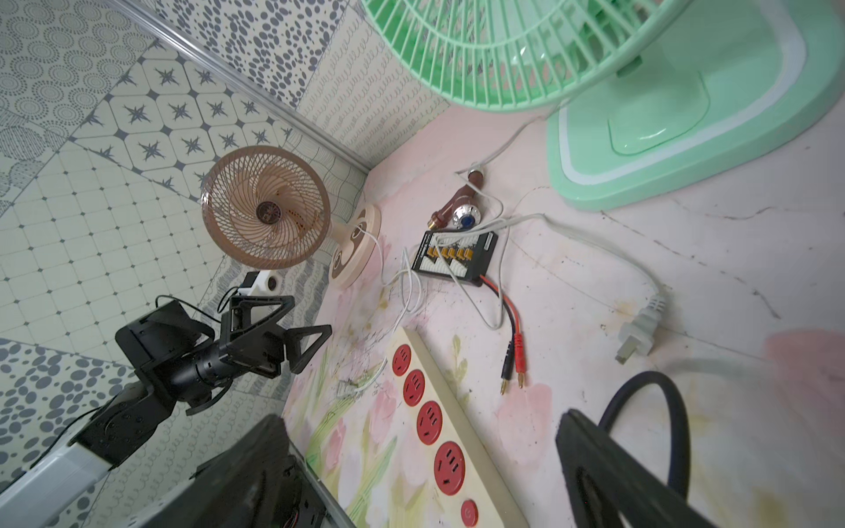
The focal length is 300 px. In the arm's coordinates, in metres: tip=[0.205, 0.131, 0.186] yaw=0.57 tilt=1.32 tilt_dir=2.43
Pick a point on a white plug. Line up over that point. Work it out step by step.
White plug: at (638, 331)
Going straight down, the gripper lands at: (637, 484)
Offset right in the picture ≈ 0.042 m
Offset up in the picture ≈ 0.071 m
Picture right, in the arm's axes = (cos(yaw), sin(yaw)) = (cos(0.57), sin(0.57)) = (0.842, 0.540)
Picture up, in the arm's axes = (-sin(yaw), cos(yaw)) = (-0.540, 0.842)
Move = offset right × picture right + offset up × picture up = 0.042 × (0.842, 0.540) + 0.071 × (-0.540, 0.842) = (-0.003, 0.082) m
New position = tip + move = (0.205, 0.131) + (-0.003, 0.082) = (0.202, 0.213) m
Distance to move = √((-0.003)² + 0.082²) = 0.082 m
Lined up to begin with (within 0.02 m)? 0.082 ≥ 0.02, so no
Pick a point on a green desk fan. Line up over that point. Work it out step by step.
Green desk fan: at (691, 85)
Going straight down, the gripper lands at: (637, 484)
Offset right in the picture ≈ 0.154 m
Offset up in the picture ≈ 0.225 m
Picture right, in the arm's axes = (cos(yaw), sin(yaw)) = (cos(0.57), sin(0.57)) = (0.842, 0.540)
Picture up, in the arm's axes = (-sin(yaw), cos(yaw)) = (-0.540, 0.842)
Move = offset right × picture right + offset up × picture up = 0.154 × (0.842, 0.540) + 0.225 × (-0.540, 0.842) = (0.008, 0.273) m
New position = tip + move = (0.205, 0.131) + (0.008, 0.273) = (0.213, 0.404) m
Distance to move = √(0.008² + 0.273²) = 0.273 m
Lined up to begin with (within 0.02 m)? 0.273 ≥ 0.02, so no
